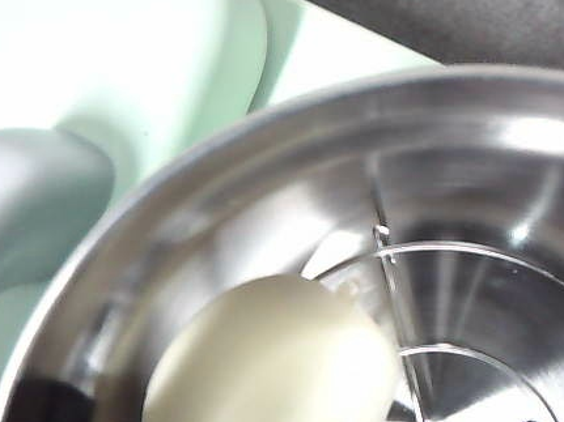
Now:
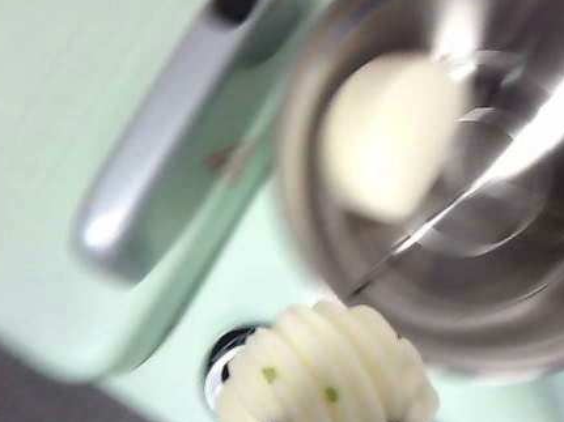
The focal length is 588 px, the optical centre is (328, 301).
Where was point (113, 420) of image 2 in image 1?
out of view
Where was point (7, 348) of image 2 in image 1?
out of view
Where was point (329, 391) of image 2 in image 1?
out of view
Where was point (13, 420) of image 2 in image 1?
out of view
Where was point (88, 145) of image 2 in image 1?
out of view
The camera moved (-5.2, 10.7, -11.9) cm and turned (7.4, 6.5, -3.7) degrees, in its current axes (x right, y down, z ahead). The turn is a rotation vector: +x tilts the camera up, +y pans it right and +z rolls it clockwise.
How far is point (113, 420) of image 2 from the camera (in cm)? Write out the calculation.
In image 1: out of view, so can't triangulate
Estimated depth ≈ 35.2 cm
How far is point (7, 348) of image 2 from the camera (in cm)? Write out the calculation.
In image 1: out of view, so can't triangulate
Estimated depth ≈ 35.8 cm
